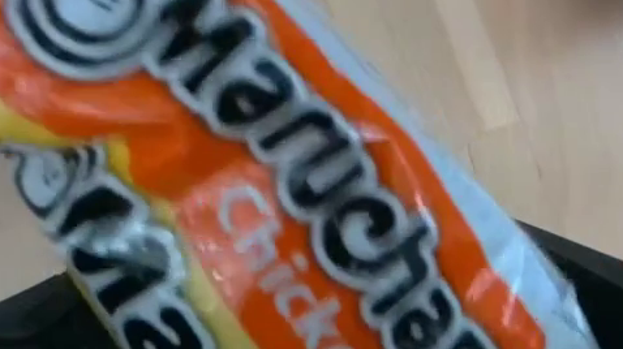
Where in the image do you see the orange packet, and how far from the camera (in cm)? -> (x=261, y=182), 5.4 centimeters
